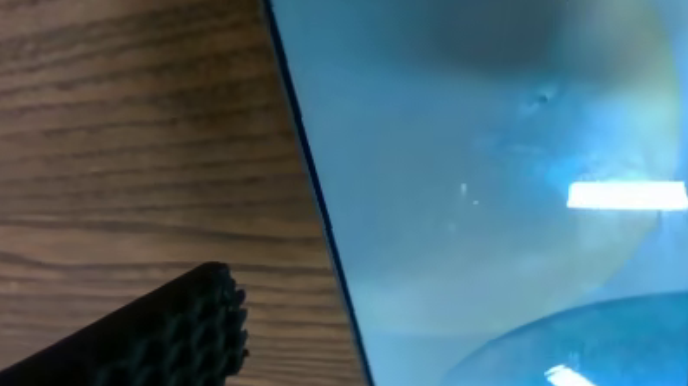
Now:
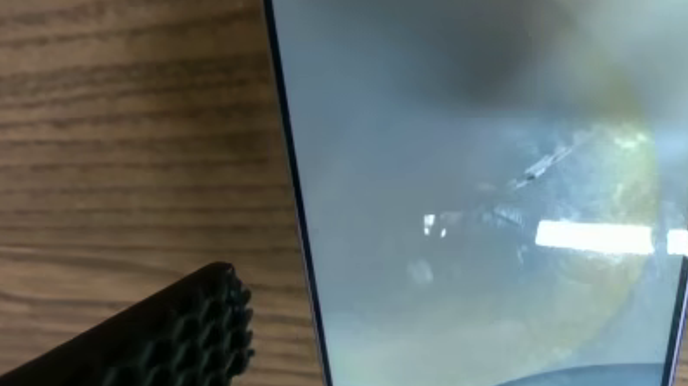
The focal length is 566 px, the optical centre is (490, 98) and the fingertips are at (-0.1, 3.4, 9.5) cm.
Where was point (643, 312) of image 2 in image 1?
[673, 245]
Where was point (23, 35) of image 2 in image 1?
out of view
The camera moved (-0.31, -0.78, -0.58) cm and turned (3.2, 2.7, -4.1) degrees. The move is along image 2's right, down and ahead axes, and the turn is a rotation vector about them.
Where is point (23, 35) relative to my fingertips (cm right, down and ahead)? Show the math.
Same point in image 1: out of view, so can't triangulate
Estimated depth ≈ 10.6 cm
Right of the camera ≈ -8.9 cm
Down from the camera ≈ -1.2 cm
Offset = (right, down, depth) - fingertips = (-8.9, -1.2, 10.6) - (-0.1, 3.4, 9.5) = (-8.8, -4.6, 1.1) cm
Between the fingers? no
